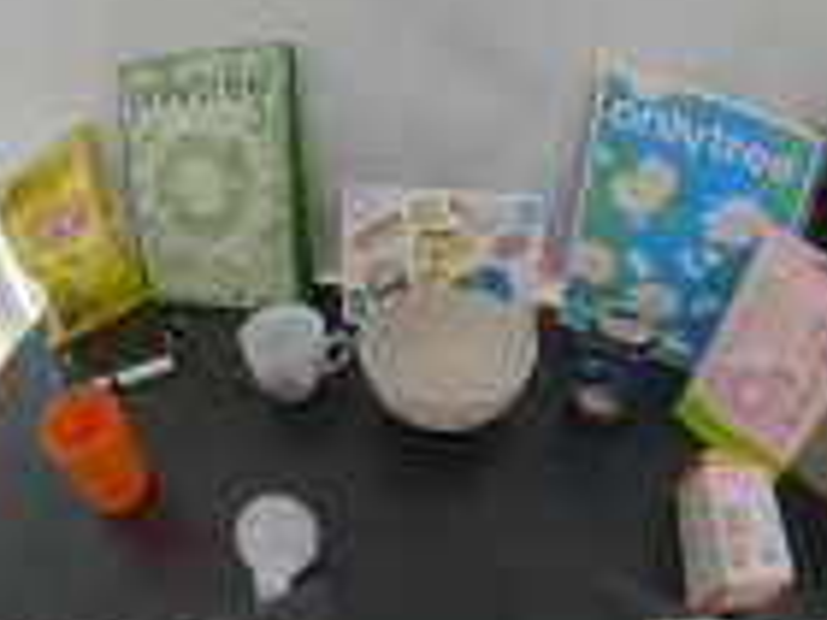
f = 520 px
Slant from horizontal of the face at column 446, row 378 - 6 deg
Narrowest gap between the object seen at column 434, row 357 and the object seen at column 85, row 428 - 18.9 cm
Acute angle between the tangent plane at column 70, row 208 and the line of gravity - 30 deg
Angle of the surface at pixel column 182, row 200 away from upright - 7 deg
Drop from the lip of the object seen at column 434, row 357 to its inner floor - 6.5 cm
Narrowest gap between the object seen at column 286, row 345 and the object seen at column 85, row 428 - 11.4 cm
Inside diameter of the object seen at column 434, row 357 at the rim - 14.0 cm
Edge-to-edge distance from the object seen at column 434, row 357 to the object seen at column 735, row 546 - 14.6 cm
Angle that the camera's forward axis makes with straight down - 53 deg
